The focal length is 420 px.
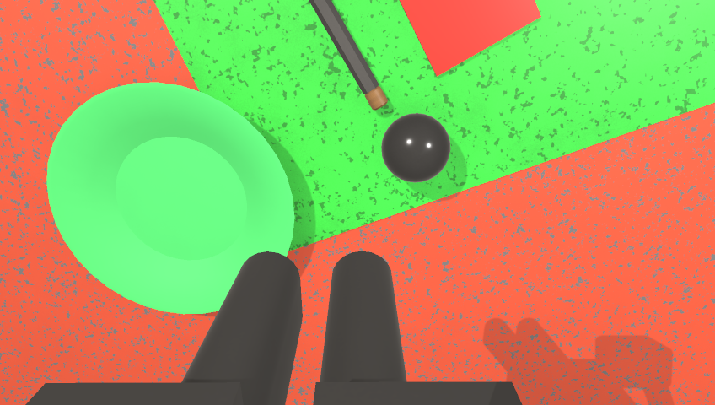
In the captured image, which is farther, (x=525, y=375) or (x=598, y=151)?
(x=525, y=375)

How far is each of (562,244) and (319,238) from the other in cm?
16.6

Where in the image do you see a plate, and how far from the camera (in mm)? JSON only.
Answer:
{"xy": [167, 195], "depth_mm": 276}

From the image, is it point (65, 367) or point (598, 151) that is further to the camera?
point (65, 367)

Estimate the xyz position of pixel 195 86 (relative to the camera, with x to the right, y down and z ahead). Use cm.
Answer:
(-9.9, -7.1, 25.7)

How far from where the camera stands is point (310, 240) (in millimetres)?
290

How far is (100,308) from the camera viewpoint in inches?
12.41

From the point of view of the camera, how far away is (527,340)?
1.032 feet

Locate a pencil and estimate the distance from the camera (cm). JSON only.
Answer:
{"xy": [350, 52], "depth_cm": 23.7}

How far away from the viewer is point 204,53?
249 millimetres

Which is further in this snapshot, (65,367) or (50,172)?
(65,367)

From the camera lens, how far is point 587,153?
264mm

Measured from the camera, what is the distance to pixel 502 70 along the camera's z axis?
24.7cm

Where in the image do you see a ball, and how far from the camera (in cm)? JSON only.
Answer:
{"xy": [416, 148], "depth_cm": 22.5}

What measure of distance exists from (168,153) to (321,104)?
10.3 cm

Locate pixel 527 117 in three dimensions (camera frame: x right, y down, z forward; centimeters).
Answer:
(10.4, -5.2, 25.7)

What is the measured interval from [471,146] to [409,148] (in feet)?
0.19

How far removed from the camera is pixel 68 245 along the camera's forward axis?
10.80 inches

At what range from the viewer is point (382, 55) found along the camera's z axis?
0.25 meters

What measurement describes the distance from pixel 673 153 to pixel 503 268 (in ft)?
0.41
